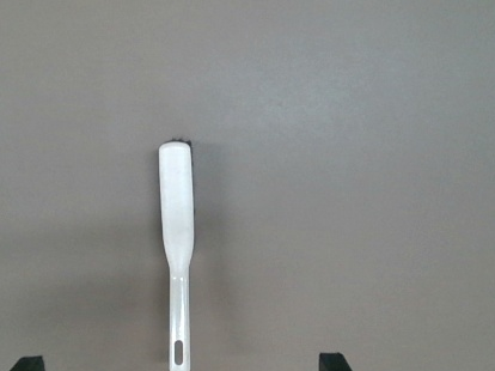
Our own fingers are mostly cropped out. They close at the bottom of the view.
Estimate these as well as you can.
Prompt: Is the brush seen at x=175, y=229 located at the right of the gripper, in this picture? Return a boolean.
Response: False

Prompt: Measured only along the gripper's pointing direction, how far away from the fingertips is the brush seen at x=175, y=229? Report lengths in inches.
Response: Approx. 16.0 in.

